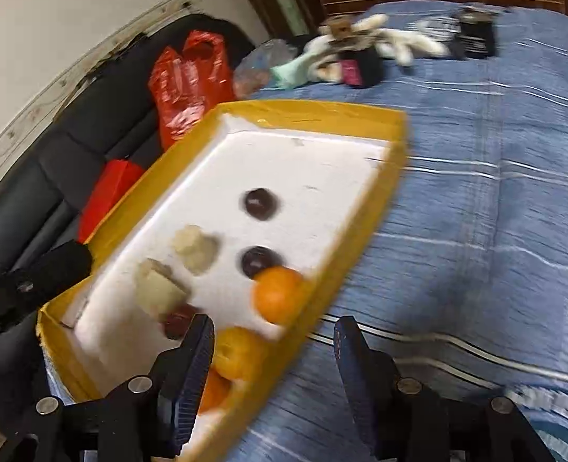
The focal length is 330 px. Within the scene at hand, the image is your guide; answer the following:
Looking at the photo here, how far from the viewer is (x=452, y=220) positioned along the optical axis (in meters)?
0.20

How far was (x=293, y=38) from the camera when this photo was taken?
116.4 centimetres

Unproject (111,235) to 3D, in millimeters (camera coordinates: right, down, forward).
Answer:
(-173, 4, 293)

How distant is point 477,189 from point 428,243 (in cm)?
6.1

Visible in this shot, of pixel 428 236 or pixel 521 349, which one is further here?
pixel 428 236

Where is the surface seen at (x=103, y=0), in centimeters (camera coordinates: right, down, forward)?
(-75.3, -99.1, 96.2)

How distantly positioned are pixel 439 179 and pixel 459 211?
35 millimetres

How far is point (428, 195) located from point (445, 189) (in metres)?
0.01

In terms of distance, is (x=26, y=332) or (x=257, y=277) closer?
(x=257, y=277)

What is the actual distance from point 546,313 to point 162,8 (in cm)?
165.4

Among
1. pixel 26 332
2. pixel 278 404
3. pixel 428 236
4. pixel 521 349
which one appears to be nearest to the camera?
pixel 521 349

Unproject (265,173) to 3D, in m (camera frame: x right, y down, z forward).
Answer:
(-0.018, -0.055, 0.306)

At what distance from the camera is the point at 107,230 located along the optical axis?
0.29m

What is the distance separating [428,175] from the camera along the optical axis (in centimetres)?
23.6

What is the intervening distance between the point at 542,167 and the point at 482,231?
87 mm

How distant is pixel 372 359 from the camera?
0.285 feet

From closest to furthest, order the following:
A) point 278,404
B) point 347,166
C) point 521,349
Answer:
point 521,349
point 278,404
point 347,166

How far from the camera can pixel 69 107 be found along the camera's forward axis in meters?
0.94

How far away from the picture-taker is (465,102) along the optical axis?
0.885ft

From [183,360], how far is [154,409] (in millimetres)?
18

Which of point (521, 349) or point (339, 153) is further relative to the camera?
point (339, 153)

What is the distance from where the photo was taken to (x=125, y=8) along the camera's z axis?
1.05 metres

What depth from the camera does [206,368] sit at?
0.10 meters
